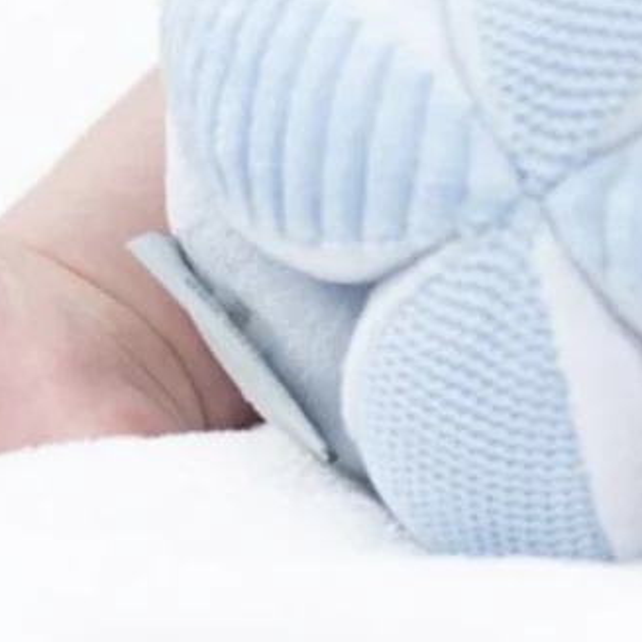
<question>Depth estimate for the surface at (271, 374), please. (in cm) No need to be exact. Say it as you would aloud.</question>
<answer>seventy-two centimetres</answer>
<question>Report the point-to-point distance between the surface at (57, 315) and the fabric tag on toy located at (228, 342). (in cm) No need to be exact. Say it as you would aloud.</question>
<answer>five centimetres</answer>
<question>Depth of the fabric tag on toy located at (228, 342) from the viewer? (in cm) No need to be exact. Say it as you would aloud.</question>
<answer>seventy-two centimetres</answer>
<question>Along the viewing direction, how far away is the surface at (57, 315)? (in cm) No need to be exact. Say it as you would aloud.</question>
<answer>seventy-six centimetres</answer>
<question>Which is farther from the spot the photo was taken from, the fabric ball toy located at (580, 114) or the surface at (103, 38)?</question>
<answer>the surface at (103, 38)</answer>
